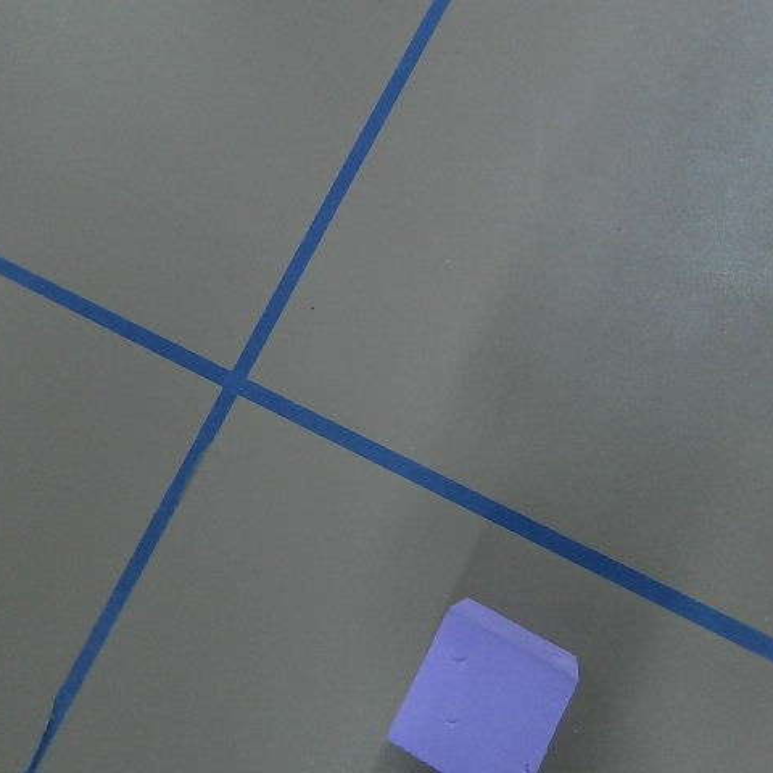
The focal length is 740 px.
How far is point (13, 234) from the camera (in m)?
0.468
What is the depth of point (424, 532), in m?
0.390
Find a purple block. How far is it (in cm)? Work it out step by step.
Position in the image: (483, 693)
Opposite edges: (418, 668), (554, 734)
Size in the image = sqrt((554 - 418)^2 + (734 - 668)^2) = 151 px
Actual size: about 6.2 cm
Distance from the camera = focal length * actual size / size in the image = 740 * 6.2 / 151 = 30.4 cm
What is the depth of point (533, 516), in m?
0.383
